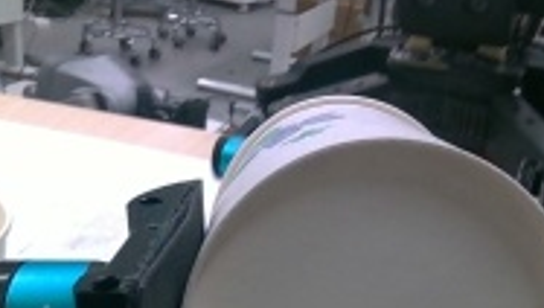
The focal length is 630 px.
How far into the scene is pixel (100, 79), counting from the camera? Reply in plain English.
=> The depth of pixel (100, 79) is 1998 mm.
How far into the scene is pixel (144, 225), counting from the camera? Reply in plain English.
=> The depth of pixel (144, 225) is 91 mm.
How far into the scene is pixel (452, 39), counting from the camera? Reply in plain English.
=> The depth of pixel (452, 39) is 225 mm.
